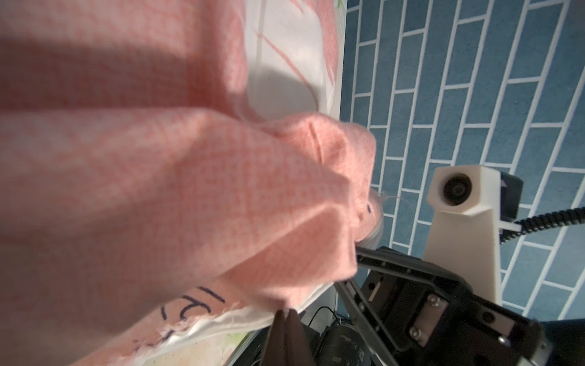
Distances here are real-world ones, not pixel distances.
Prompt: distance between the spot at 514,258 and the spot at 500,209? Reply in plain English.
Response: Just about 16.5 in.

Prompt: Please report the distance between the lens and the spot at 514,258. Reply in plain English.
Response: Around 15.3 in.

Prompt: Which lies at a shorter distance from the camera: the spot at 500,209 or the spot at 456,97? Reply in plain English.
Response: The spot at 500,209 is in front.

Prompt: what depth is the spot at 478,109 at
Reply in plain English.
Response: I'd estimate 14.4 in.

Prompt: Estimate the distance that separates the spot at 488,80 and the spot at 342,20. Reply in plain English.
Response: Roughly 10.7 in in a straight line.

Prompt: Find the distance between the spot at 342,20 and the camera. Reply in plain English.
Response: That's 14.5 in.

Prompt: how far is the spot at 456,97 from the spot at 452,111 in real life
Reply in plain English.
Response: About 0.9 in apart.

